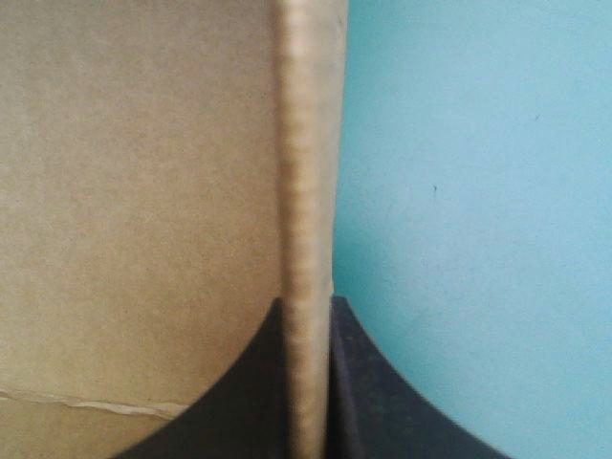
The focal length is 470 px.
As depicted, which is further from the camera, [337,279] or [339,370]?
[337,279]

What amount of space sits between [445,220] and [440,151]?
52 mm

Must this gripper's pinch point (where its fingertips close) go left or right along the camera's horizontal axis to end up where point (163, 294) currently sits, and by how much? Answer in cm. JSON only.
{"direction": "left", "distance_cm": 6.1}

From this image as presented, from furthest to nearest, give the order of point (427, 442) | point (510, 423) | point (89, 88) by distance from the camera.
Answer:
point (510, 423) → point (89, 88) → point (427, 442)

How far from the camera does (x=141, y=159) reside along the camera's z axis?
18.7cm

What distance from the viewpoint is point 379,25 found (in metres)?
0.378

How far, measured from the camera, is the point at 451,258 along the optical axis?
328 mm

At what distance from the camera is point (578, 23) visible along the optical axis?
0.350 m

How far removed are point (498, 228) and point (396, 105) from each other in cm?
11.7

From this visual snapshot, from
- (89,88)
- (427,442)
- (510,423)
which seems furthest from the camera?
(510,423)

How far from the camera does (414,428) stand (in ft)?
0.219

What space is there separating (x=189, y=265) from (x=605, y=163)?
28.9 cm

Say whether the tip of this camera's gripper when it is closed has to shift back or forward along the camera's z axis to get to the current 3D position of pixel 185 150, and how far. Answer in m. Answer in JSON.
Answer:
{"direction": "forward", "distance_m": 0.062}

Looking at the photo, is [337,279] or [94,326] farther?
[337,279]

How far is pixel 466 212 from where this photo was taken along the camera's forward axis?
333 mm

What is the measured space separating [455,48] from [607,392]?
25.6 centimetres

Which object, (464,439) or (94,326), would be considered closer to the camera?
(464,439)

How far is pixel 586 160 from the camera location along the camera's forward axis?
1.075 feet

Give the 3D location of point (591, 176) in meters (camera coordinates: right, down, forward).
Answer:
(0.195, -0.021, 0.325)

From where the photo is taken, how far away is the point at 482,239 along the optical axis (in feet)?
1.075

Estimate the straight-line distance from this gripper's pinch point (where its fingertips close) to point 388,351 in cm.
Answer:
21.6

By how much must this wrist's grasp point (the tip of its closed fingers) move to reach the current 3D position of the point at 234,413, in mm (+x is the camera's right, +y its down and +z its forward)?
(-12, -2, -53)

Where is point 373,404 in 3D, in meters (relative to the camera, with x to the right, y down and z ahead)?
(0.011, 0.030, 0.074)

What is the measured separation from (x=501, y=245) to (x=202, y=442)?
0.302 meters

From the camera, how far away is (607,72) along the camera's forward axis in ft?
1.109

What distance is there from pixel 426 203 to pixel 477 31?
140 millimetres

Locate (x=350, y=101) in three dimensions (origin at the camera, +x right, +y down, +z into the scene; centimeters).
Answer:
(3.5, -8.2, 36.8)
